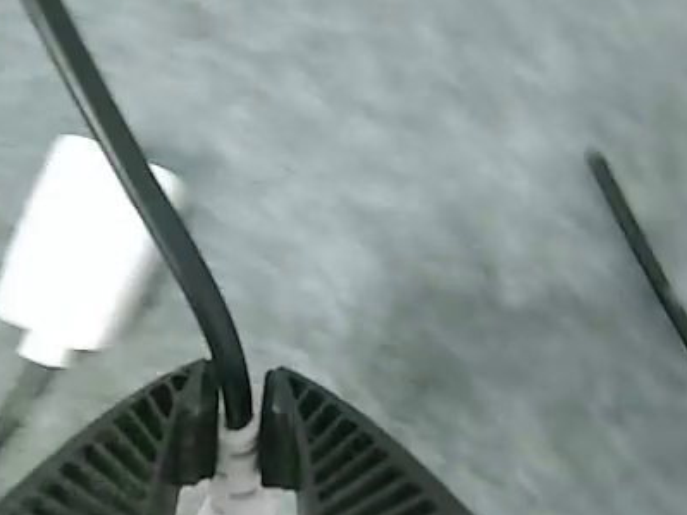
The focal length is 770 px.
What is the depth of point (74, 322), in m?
0.190
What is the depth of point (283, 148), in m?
0.216
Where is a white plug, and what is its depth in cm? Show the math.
Location: (83, 257)
Opposite edges: (16, 230), (143, 286)
Apparent span = √((143 - 16)² + (286 - 230)²) = 139 px
True span ≈ 3.4 cm
Depth = focal length · true span / apparent span = 770 · 3.4 / 139 = 18.8 cm
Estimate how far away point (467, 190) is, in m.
0.214
